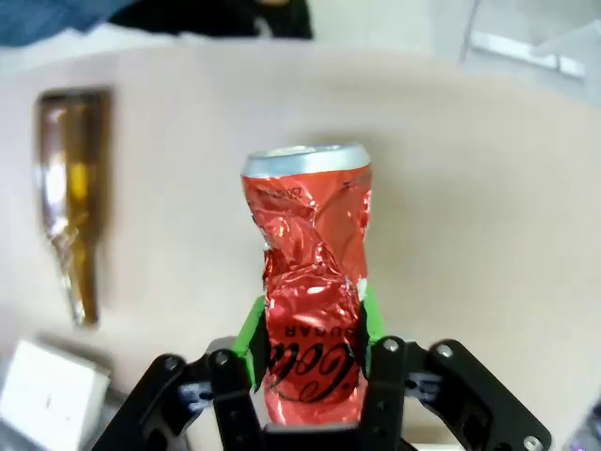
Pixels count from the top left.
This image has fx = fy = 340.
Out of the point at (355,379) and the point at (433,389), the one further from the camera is the point at (355,379).
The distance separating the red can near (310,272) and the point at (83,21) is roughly 29.8 cm.
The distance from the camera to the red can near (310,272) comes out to 12.8 cm.
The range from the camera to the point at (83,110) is 19.0 cm.
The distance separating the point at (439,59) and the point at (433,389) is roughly 18.4 cm.
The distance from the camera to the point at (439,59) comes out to 18.3 cm.
